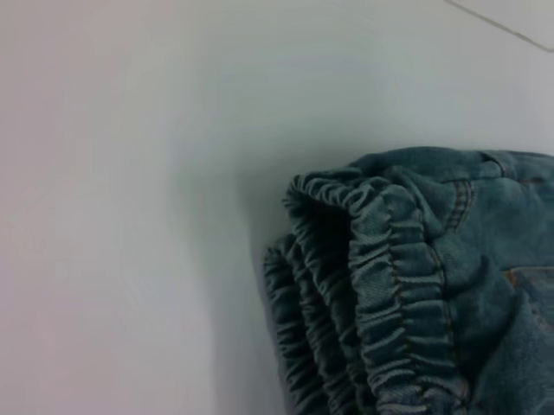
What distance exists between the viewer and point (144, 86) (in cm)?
22.0

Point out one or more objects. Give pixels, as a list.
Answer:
- gathered waistband (381, 294)

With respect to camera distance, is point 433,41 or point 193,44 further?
point 433,41

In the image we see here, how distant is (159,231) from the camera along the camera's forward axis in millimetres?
200

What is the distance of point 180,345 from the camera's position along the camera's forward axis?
0.618 ft

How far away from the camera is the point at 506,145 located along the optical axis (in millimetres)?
346

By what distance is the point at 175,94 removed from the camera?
0.741ft

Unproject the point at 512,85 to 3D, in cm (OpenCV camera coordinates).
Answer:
(17.1, -8.9, 37.8)

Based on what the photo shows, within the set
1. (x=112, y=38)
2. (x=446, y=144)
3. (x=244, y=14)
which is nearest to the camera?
(x=112, y=38)

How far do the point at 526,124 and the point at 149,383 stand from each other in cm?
31.1

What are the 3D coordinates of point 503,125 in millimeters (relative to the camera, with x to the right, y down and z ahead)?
(154, -56, 352)

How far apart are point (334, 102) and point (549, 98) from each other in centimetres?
21.6

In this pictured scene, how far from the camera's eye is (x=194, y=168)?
0.218 metres

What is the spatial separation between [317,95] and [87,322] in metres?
0.159

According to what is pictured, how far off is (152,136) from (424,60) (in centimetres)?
19.6

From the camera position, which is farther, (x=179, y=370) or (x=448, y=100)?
(x=448, y=100)

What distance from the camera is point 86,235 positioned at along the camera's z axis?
0.185 meters

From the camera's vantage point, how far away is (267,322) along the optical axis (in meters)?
0.210
